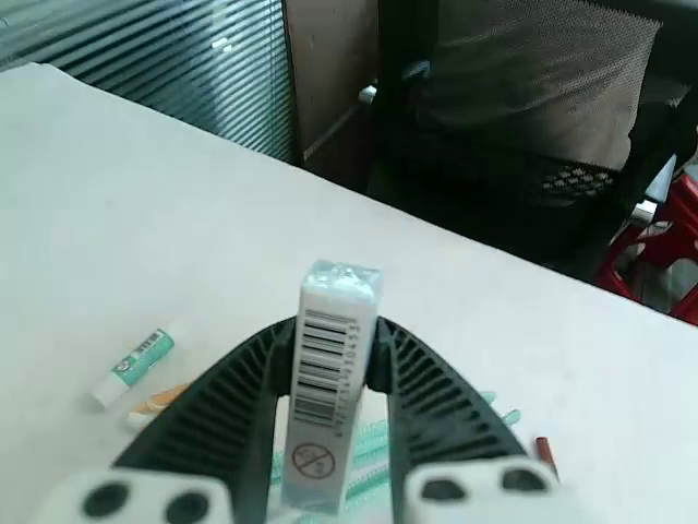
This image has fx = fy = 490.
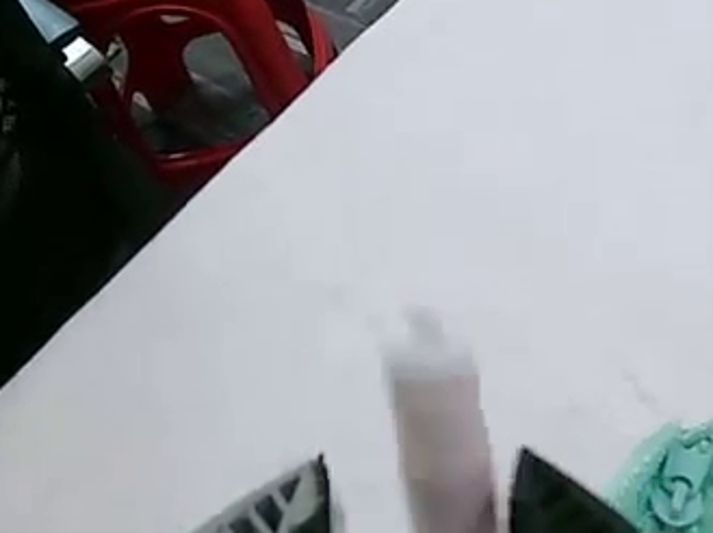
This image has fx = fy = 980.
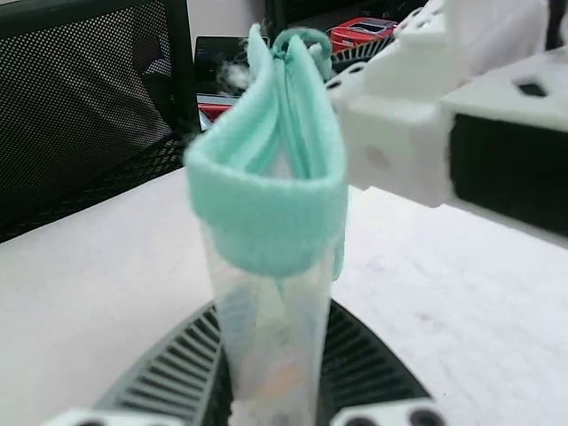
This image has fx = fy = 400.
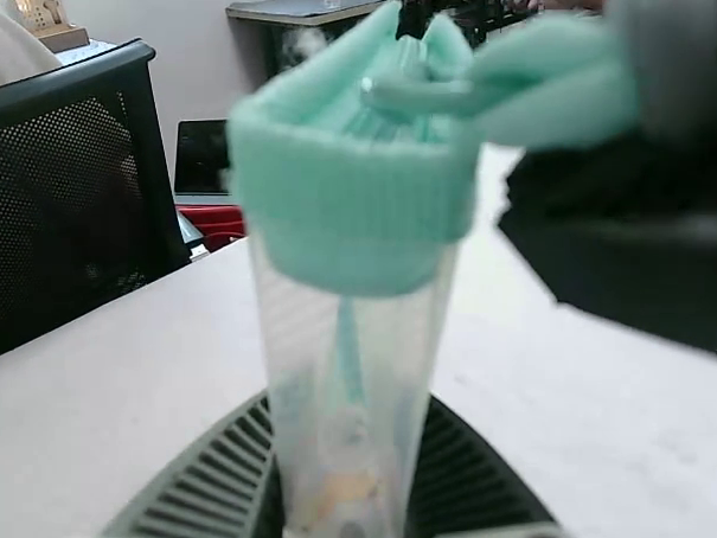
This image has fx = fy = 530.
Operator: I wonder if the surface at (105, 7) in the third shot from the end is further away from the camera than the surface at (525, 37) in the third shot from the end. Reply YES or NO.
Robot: YES.
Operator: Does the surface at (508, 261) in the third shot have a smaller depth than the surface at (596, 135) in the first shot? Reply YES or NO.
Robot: YES.
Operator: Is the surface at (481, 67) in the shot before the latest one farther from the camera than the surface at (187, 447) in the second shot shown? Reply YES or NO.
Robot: NO.
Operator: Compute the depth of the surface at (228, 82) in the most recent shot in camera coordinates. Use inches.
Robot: 91.6
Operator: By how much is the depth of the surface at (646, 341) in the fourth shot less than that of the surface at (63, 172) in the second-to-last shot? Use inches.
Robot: 8.2
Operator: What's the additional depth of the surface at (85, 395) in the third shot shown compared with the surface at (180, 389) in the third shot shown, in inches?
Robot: 7.4
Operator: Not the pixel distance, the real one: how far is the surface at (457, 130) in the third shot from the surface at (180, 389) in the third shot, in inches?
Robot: 3.4
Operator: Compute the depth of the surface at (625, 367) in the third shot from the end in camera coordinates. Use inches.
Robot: 16.8
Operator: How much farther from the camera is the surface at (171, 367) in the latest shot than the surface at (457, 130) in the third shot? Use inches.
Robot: 11.7
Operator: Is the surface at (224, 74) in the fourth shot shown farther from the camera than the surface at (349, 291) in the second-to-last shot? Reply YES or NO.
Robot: YES.
